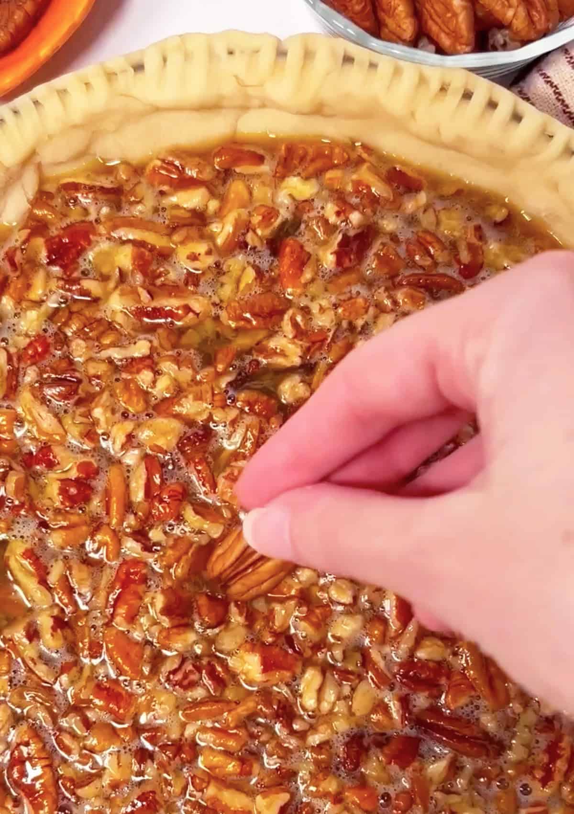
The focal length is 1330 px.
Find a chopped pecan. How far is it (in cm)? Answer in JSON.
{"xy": [456, 733], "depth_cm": 36.5}
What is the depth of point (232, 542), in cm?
36.9
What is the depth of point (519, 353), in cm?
28.4
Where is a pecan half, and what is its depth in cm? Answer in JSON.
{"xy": [244, 568], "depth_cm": 36.7}
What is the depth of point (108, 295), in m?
0.39
